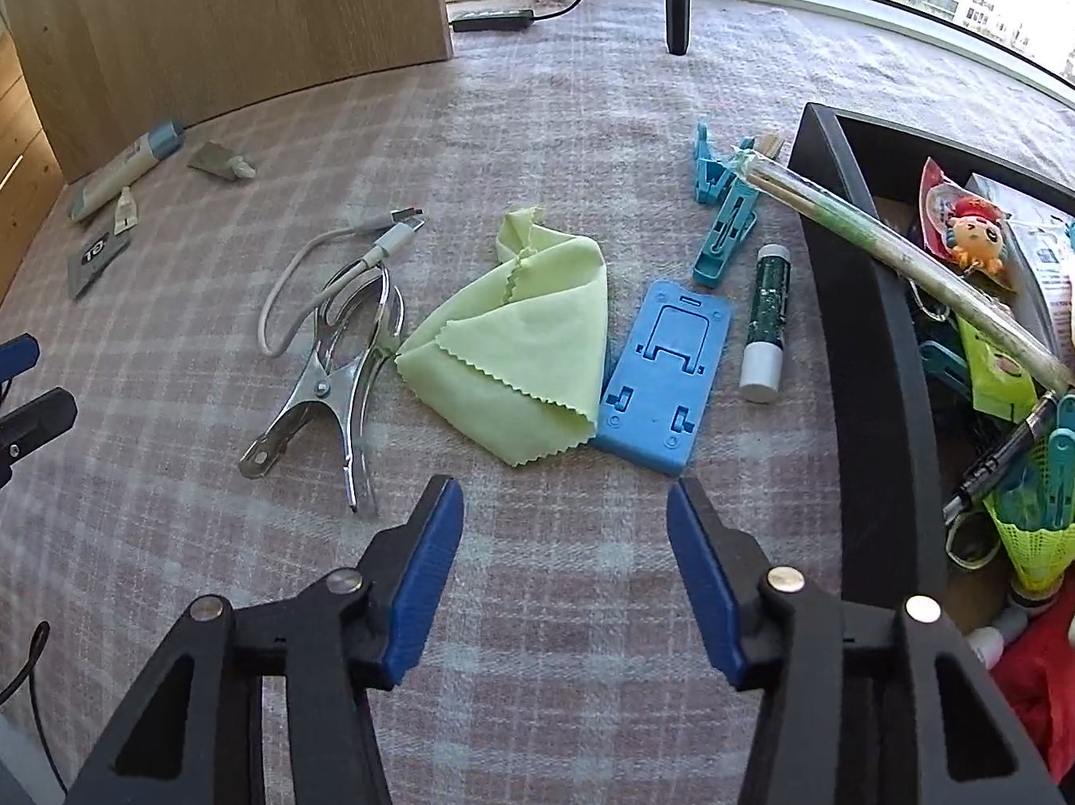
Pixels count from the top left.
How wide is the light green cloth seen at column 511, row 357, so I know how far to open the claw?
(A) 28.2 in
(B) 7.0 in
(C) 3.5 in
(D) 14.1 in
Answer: C
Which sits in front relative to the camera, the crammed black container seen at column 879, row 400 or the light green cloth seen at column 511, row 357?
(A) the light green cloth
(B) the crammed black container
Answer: B
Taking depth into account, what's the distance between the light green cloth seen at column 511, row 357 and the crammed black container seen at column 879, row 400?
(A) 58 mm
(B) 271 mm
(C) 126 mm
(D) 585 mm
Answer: C
